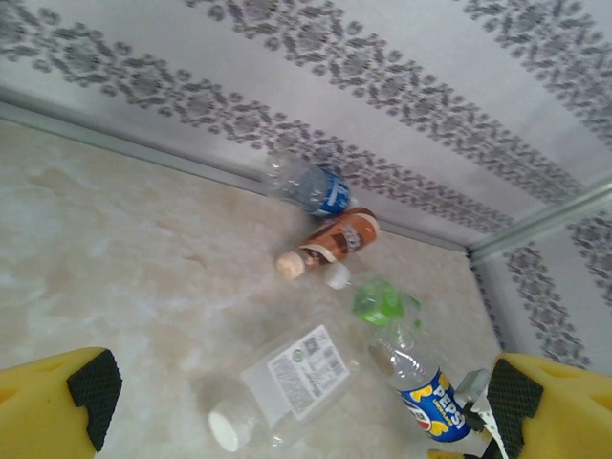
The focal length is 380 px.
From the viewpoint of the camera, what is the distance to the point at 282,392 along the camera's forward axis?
0.34 meters

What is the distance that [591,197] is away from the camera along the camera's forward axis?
2.280 ft

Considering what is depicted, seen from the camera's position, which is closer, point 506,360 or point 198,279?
point 506,360

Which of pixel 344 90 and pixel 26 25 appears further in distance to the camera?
pixel 344 90

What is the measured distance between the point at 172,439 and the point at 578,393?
13.04 inches

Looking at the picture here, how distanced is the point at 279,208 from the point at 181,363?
248 mm

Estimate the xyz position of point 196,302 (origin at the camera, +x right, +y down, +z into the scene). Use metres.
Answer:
(-0.107, 0.072, 0.389)

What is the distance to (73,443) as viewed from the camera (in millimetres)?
78

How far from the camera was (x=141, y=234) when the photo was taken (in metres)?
0.39

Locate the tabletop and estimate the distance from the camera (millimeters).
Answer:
(116, 249), 365 millimeters

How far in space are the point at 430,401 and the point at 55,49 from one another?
1.661 feet

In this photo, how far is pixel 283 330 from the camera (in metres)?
0.44

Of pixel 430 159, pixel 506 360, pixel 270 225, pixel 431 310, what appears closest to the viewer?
pixel 506 360

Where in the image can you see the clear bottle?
[288, 383]

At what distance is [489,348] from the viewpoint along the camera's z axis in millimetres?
684

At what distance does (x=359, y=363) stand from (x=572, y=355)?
1.564 ft

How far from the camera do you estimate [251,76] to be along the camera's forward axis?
1.310ft

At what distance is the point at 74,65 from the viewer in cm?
36.1

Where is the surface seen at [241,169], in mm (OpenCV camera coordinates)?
(-80, -86, 517)

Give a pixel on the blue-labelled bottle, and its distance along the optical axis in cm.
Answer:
[432,406], 39.2 cm
